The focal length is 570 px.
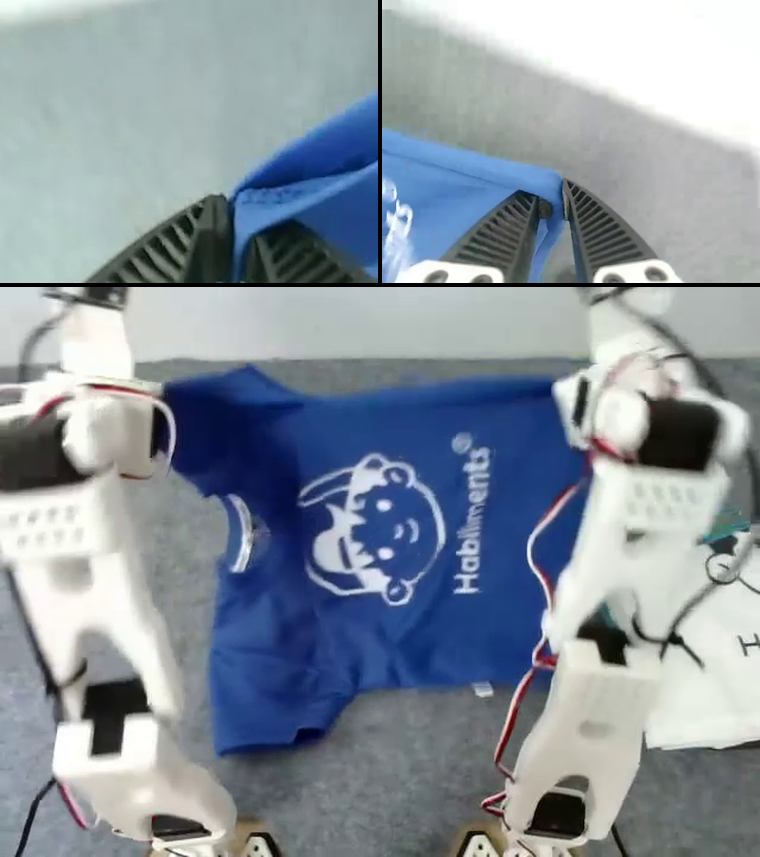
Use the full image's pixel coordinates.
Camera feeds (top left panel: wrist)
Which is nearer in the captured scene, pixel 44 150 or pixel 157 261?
pixel 157 261

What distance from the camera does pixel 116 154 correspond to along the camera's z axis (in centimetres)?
42.6

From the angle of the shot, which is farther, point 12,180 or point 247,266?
point 12,180

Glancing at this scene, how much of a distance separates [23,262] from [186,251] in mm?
331

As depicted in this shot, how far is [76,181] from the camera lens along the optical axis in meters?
0.43

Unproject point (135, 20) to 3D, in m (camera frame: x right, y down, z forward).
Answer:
(-0.043, -0.097, 0.462)

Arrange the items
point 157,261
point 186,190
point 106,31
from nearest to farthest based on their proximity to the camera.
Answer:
point 157,261
point 186,190
point 106,31

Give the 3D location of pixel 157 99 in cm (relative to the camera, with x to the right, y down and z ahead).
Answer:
(-2.4, -3.1, 43.0)

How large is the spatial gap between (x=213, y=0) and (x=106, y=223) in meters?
0.19

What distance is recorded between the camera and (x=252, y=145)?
15.35 inches

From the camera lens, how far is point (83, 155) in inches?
17.15

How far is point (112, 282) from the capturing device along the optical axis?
0.10m

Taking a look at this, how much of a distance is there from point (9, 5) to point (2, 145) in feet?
0.39

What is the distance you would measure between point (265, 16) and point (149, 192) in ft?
0.51

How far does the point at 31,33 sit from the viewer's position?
495 millimetres

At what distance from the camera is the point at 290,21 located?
1.352 feet

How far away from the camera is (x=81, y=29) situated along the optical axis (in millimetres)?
478

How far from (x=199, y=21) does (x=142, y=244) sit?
13.58 inches

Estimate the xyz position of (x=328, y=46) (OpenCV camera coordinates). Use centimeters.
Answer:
(9.9, -6.8, 39.5)

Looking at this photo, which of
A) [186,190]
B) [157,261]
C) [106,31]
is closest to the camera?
[157,261]

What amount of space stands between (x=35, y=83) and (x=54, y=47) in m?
0.03

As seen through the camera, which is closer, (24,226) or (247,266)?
(247,266)

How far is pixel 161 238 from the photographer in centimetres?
11.7
